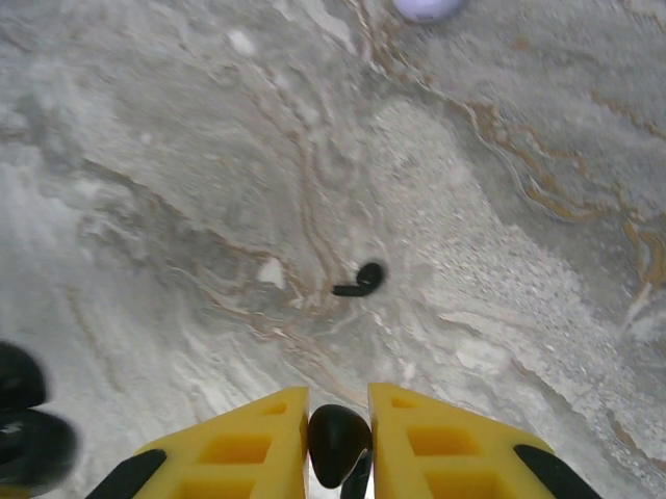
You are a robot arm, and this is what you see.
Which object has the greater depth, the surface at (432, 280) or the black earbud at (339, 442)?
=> the surface at (432, 280)
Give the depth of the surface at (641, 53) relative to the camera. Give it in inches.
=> around 7.2 in
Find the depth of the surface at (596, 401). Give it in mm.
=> around 173 mm
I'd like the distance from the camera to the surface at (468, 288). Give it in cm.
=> around 20.4 cm
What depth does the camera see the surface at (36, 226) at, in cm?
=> around 40.1 cm
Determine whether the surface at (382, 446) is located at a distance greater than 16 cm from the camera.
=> nope
